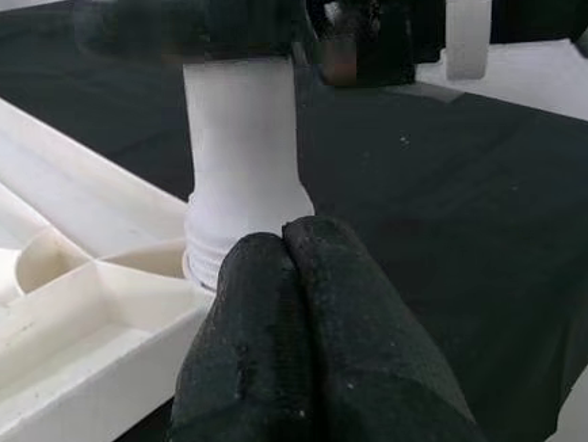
- Is the point at column 567, row 168 less than 20 centimetres out from the lens? (Y/N)
- N.
- Is the point at column 538, row 349 less than 40 centimetres out from the lens? (Y/N)
- Y.
- Is the point at column 249, row 185 less than 10 centimetres out from the lens? (Y/N)
- N.
- Is the point at column 344, row 293 less than 15 centimetres out from the lens? (Y/N)
- Y.
- Is the point at column 478, row 328 less than 10 centimetres out from the lens? (Y/N)
- N.
- Is the point at column 534, row 282 less than 10 centimetres out from the lens? (Y/N)
- N.
- Distance of the point at column 290, row 243 from the lens?
- 8.6 centimetres.
